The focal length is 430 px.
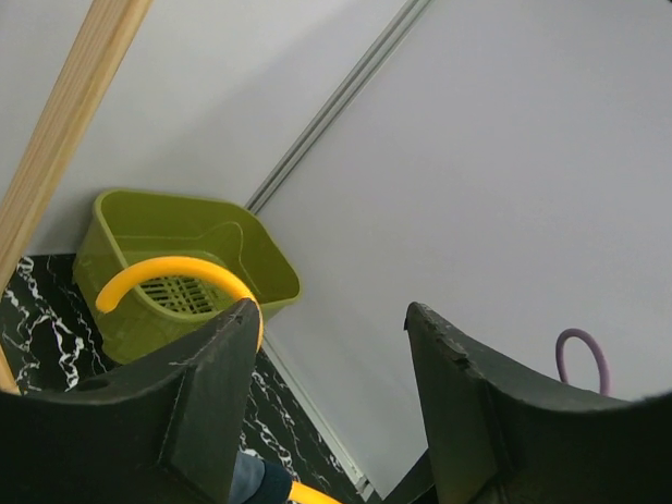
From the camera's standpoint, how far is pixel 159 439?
0.235 ft

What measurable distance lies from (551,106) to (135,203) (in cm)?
75.5

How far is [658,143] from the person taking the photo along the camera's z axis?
2.156ft

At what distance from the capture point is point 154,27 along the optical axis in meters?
0.55

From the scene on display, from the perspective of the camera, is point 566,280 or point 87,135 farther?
point 566,280

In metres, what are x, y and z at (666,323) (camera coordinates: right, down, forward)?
(0.524, 0.114, 0.662)

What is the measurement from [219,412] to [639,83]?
82.0cm

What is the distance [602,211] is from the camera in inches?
27.46

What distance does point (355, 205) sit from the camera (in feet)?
3.02

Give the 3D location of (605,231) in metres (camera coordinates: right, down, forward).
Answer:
(0.448, -0.035, 0.697)

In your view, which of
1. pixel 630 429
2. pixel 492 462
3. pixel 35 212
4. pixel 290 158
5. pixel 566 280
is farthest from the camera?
pixel 290 158

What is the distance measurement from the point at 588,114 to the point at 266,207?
69.3cm

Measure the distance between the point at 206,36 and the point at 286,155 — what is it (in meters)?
0.39

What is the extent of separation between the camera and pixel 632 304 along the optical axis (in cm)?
68.3

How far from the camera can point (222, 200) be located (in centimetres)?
92.9

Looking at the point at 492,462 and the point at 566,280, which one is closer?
the point at 492,462

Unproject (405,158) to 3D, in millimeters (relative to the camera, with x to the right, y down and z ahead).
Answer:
(142, -190, 861)

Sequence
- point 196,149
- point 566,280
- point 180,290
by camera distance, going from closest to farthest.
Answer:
point 566,280
point 196,149
point 180,290

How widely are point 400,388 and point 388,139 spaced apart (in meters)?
0.52

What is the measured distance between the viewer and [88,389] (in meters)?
0.07

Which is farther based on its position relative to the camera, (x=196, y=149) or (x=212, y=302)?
(x=212, y=302)

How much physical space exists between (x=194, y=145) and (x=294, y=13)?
283mm

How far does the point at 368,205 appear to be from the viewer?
2.968 feet
